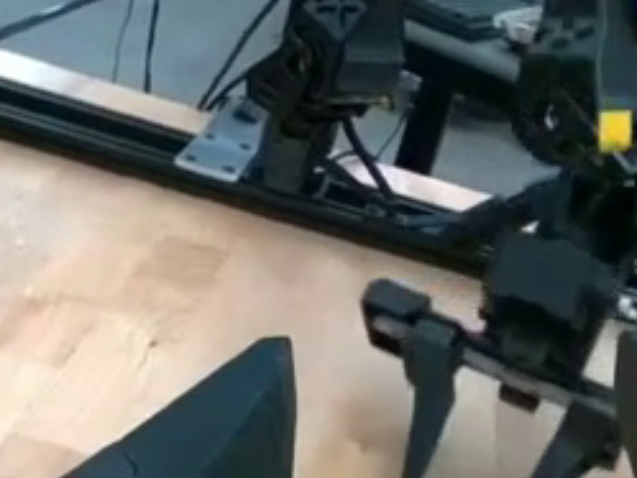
Is the spot at [346, 315] farther from the camera than the spot at [157, 377], or is it the other way around?
spot at [346, 315]
Can you measure the spot at [579, 182] to the spot at [346, 315]? Measure in m. Round it. Leave out the unit.
0.18
Please verify whether the lens is less than 0.3m from the spot at [538, 346]. Reply YES or NO.
NO
How do the spot at [295, 129] and the spot at [149, 62] compare, which is closer to the camera?
spot at [295, 129]
Is the spot at [579, 182] less than 0.2m out from the lens? Reply YES or NO.
NO
How far from the camera would you say the spot at [203, 374] is? Measure in m. Round it. Leave out the unit.
0.45
I'm wondering how far the spot at [538, 346] is from the spot at [149, 62]. Measure in m. Round it. Leave out the unit.
3.06
What distance separates the spot at [295, 129] from the spot at [157, 377]? Measure in m. Round it. Leave out the unit.
0.25
